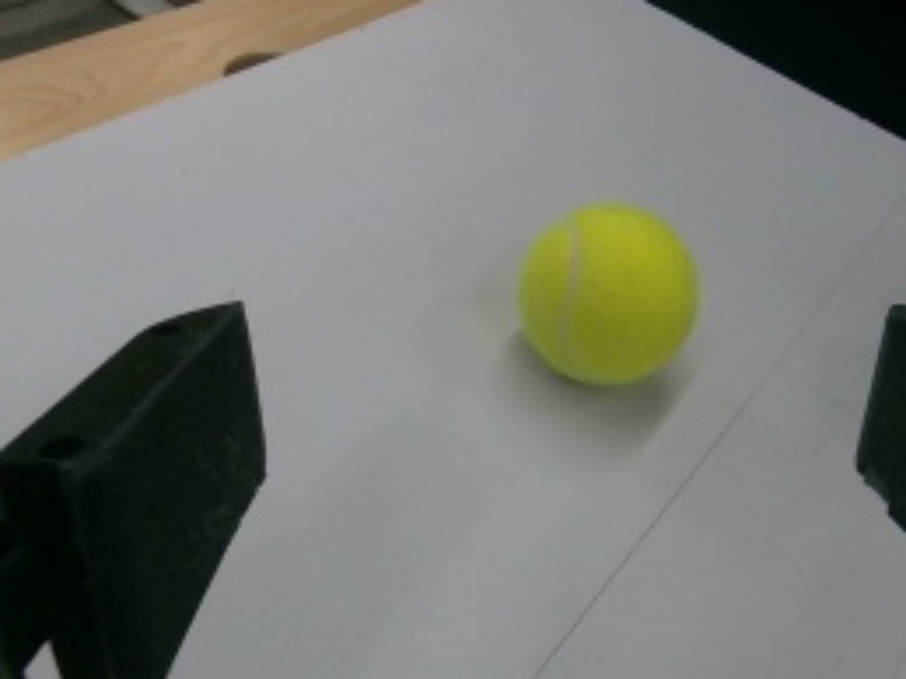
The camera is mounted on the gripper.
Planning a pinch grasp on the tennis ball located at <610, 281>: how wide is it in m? 0.063 meters
